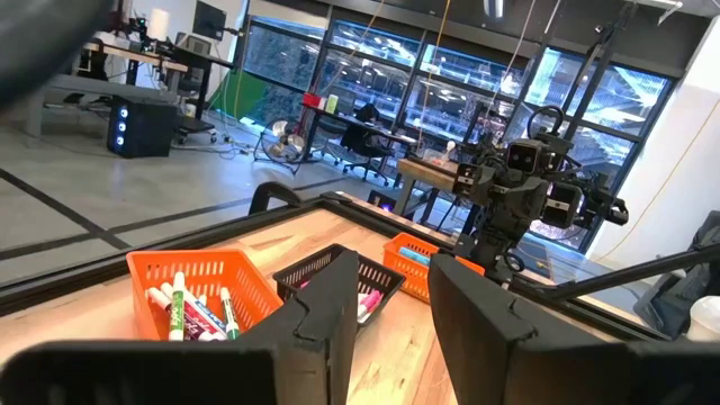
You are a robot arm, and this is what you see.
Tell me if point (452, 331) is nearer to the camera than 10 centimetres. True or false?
true
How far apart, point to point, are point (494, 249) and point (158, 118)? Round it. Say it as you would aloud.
three hundred thirty-eight centimetres
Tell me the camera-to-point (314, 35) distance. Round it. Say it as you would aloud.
four hundred seventy centimetres
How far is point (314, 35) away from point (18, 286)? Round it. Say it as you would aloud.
four hundred ninety-six centimetres
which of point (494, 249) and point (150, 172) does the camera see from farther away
point (150, 172)
